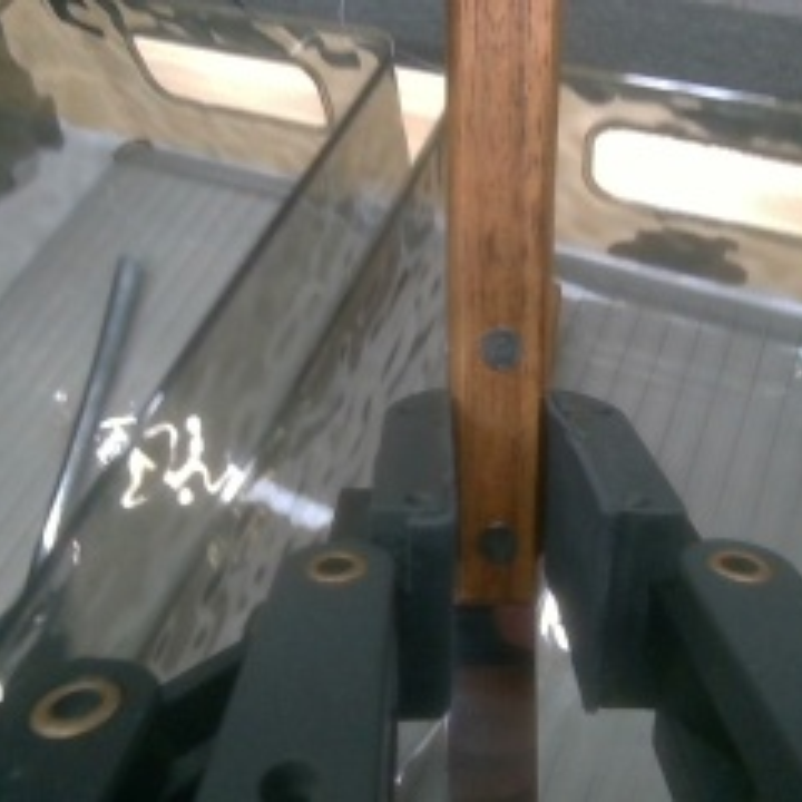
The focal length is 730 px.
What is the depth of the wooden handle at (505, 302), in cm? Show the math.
Actual size ≈ 1.2 cm
Endpoints: (449, 302), (553, 302)
Size in the image = 553 - 449 = 104 px
Depth = focal length × actual size / size in the image = 730 × 1.2 / 104 = 8.4 cm
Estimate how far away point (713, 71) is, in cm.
123.7
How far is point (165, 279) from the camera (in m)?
0.286
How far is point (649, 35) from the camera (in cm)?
128.9
